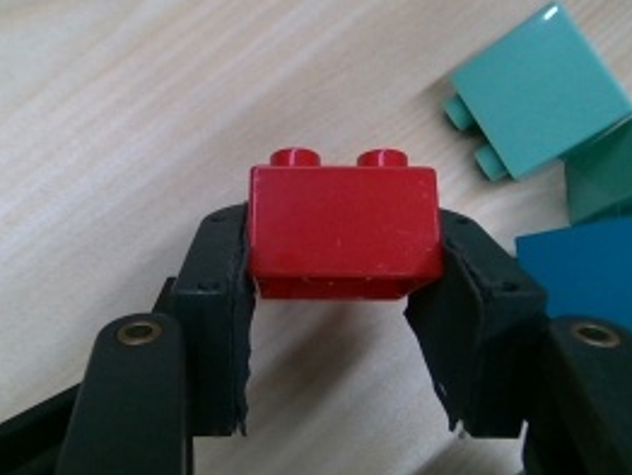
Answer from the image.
- the small red two-stud plastic brick grip opening (cm): 3.2
- depth at the small red two-stud plastic brick (cm): 8.7
